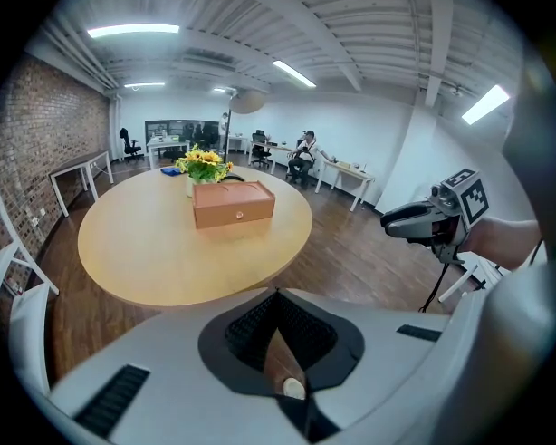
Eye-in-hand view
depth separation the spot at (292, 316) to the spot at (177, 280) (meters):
0.143
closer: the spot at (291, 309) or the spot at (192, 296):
spot at (291, 309)
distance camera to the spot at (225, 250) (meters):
0.328
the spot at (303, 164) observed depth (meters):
3.184
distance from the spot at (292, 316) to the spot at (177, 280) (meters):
0.256
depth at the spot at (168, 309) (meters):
0.174
